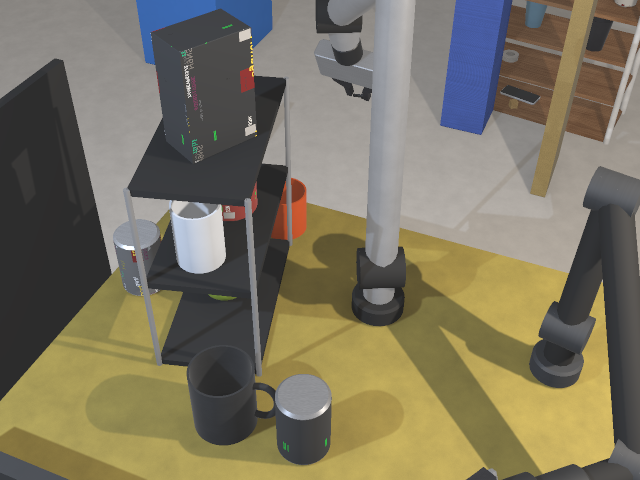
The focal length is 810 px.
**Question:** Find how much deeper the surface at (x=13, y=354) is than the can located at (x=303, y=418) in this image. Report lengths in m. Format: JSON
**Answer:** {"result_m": 0.63}

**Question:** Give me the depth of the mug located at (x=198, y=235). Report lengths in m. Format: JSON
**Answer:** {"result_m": 1.08}

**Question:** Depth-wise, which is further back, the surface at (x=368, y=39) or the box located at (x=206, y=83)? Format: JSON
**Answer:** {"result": "surface at (x=368, y=39)"}

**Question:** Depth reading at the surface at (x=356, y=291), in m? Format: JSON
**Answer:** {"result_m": 1.29}

